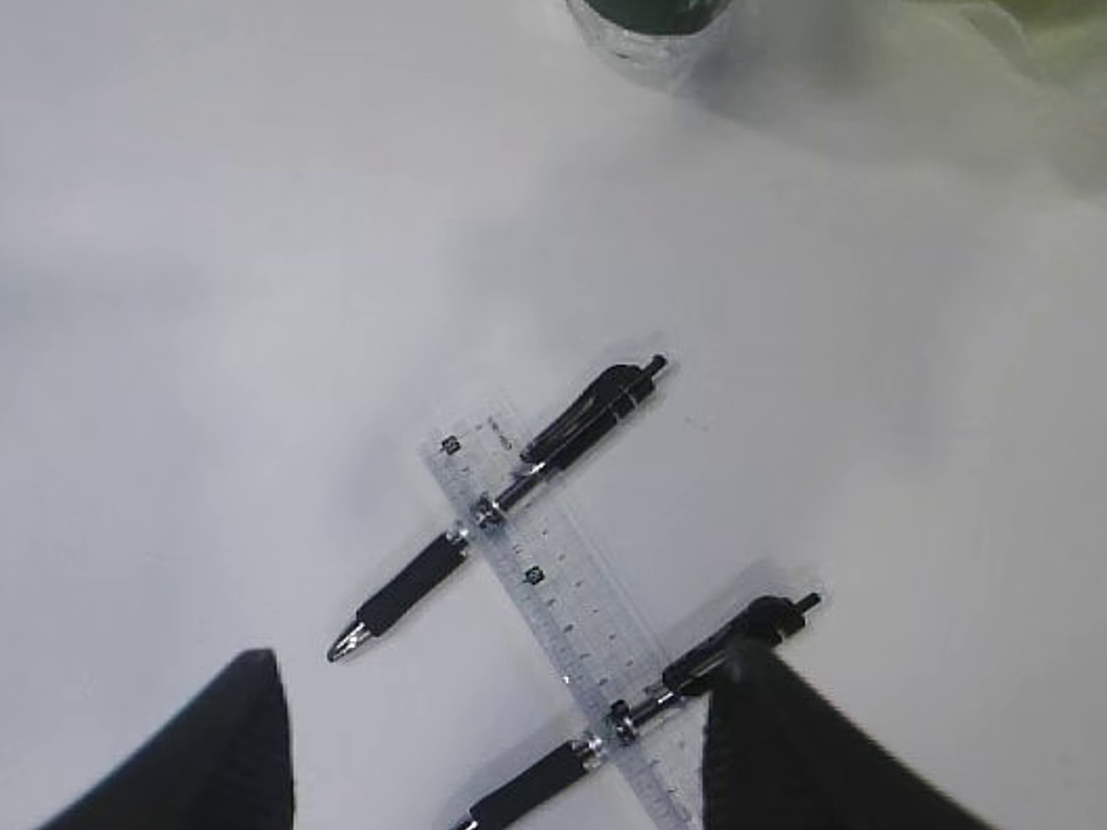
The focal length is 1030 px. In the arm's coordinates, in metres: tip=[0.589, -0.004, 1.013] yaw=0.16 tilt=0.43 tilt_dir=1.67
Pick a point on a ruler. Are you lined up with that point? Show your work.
Ruler: at (604, 650)
Going straight down, the gripper lands at: (464, 536)
Offset right in the picture: about 0.046 m
Offset up in the picture: about -0.038 m
Picture right, in the arm's axes = (cos(yaw), sin(yaw)) = (cos(0.16), sin(0.16)) = (0.987, 0.159)
Picture up, in the arm's axes = (-sin(yaw), cos(yaw)) = (-0.159, 0.987)
Move = offset right * picture right + offset up * picture up = 0.046 * (0.987, 0.159) + (-0.038) * (-0.159, 0.987) = (0.051, -0.030) m
Target = tip + move = (0.589, -0.004) + (0.051, -0.030) = (0.640, -0.034) m
Length of the move = sqrt(0.051^2 + (-0.030)^2) = 0.059 m
Lined up (within 0.02 m)? 0.059 >= 0.02, so no
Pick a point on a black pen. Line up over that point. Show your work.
Black pen: at (621, 388)
Going straight down, the gripper lands at: (464, 536)
Offset right in the picture: about 0.052 m
Offset up in the picture: about 0.048 m
Picture right, in the arm's axes = (cos(yaw), sin(yaw)) = (cos(0.16), sin(0.16)) = (0.987, 0.159)
Picture up, in the arm's axes = (-sin(yaw), cos(yaw)) = (-0.159, 0.987)
Move = offset right * picture right + offset up * picture up = 0.052 * (0.987, 0.159) + 0.048 * (-0.159, 0.987) = (0.044, 0.056) m
Target = tip + move = (0.589, -0.004) + (0.044, 0.056) = (0.633, 0.052) m
Length of the move = sqrt(0.044^2 + 0.056^2) = 0.071 m
Lined up before moving (within 0.02 m)? 0.071 >= 0.02, so no
